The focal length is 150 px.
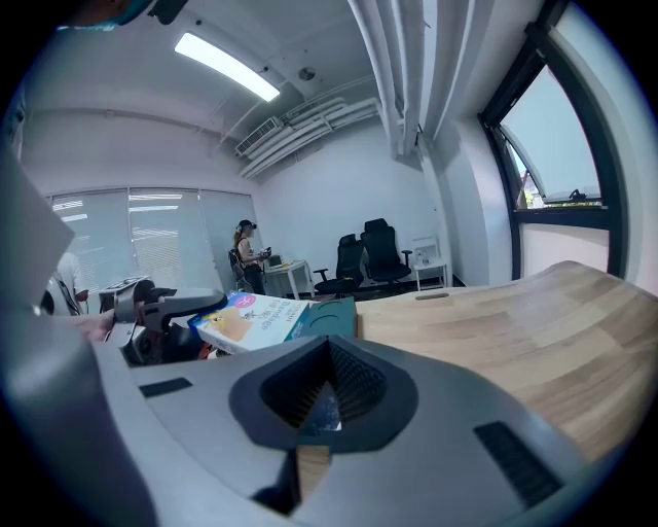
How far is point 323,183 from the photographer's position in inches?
99.77

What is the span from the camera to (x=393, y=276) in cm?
178.2

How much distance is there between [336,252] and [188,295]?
8.338 feet

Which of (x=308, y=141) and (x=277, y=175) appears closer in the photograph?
(x=308, y=141)

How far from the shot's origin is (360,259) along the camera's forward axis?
212.5cm

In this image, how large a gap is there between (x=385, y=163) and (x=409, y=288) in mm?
1971

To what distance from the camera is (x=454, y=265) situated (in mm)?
1853

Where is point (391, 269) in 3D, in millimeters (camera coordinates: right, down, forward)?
(832, 117, 2019)

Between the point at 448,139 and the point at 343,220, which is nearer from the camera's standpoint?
the point at 448,139

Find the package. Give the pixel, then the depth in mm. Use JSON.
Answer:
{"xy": [252, 318], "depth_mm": 150}

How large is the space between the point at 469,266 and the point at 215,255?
3.64m

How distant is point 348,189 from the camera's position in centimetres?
239.1

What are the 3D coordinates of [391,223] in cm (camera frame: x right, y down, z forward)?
(93.3, -55.9, 223.5)

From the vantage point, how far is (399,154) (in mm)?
1977

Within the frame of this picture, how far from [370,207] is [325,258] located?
1172mm

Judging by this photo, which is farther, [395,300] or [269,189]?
[269,189]

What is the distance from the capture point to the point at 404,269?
187.6cm

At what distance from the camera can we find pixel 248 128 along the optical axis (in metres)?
2.28
